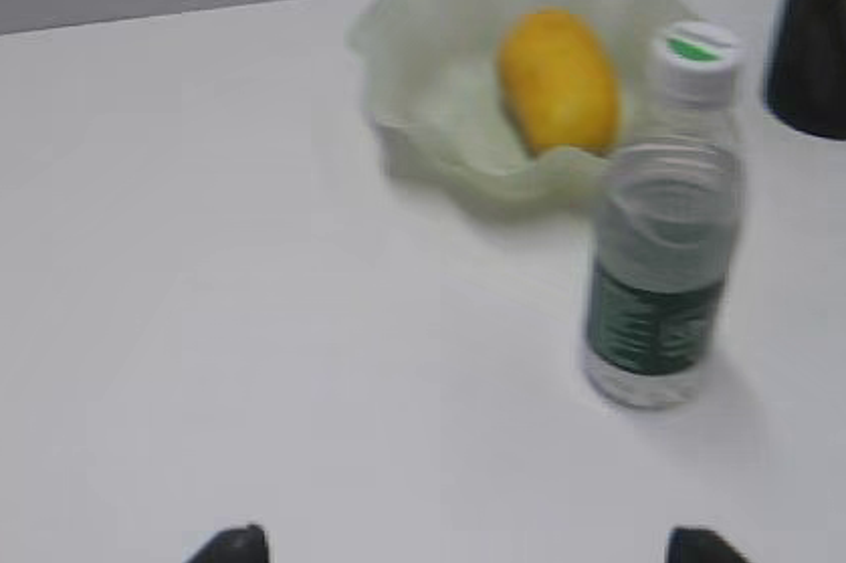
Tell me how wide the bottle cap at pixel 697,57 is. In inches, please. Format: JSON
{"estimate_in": 1.2}
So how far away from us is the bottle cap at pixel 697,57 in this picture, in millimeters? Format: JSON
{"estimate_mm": 335}
